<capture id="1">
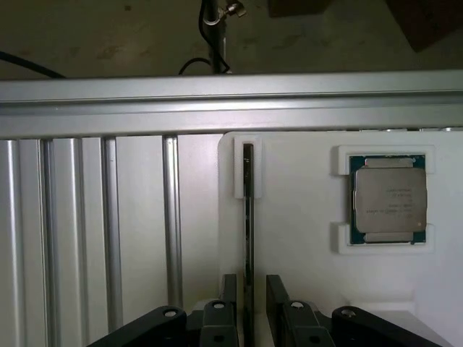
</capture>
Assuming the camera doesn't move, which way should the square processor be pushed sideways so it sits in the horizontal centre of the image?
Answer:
Left
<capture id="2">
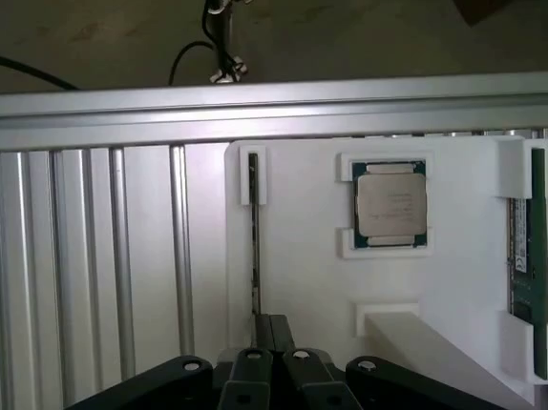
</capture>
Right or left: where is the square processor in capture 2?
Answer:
Right
